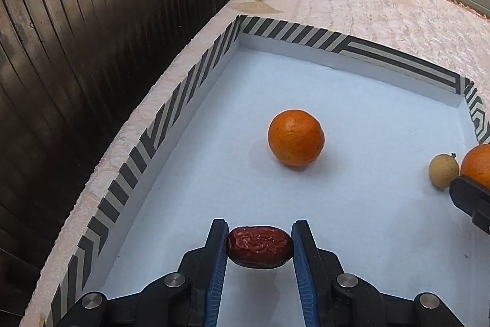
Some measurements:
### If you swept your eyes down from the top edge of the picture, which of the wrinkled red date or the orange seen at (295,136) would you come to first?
the orange

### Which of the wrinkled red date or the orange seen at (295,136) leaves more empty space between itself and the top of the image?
the wrinkled red date

